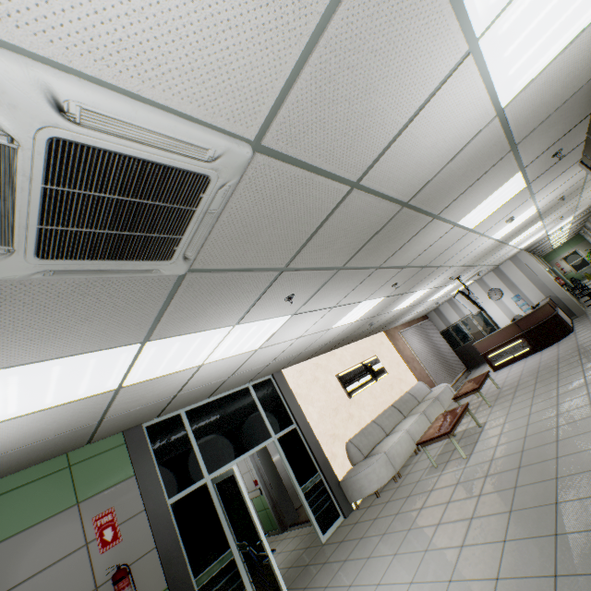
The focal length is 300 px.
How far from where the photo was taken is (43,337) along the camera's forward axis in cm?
192

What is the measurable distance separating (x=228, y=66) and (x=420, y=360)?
12.5 m

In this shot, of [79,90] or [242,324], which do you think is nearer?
[79,90]

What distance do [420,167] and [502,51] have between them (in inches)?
33.1

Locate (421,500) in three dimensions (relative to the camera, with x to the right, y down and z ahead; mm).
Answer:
(2106, 3418, 4938)

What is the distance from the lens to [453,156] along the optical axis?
8.86ft

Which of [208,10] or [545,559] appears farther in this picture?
[545,559]

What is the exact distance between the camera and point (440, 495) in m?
4.73

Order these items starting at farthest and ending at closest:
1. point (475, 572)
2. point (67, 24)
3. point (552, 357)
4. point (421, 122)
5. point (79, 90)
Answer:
point (552, 357) > point (475, 572) > point (421, 122) > point (79, 90) > point (67, 24)

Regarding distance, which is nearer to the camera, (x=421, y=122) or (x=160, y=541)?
(x=421, y=122)

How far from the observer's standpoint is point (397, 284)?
595 cm

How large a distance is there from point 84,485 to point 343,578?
12.5ft

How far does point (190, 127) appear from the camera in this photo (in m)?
1.25

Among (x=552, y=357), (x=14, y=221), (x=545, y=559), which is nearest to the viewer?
(x=14, y=221)

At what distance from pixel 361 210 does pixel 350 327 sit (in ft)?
16.2

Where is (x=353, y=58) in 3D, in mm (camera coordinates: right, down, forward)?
(270, -1110, 1385)

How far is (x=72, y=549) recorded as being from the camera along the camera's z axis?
3.70 m

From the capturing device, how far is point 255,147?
1.54 meters

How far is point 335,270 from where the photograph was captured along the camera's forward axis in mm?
3541

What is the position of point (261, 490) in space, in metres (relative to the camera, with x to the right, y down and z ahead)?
(-0.89, 5.17, 7.82)

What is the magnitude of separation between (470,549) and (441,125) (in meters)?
4.28

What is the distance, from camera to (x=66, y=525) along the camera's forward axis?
149 inches

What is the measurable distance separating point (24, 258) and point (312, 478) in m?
6.51
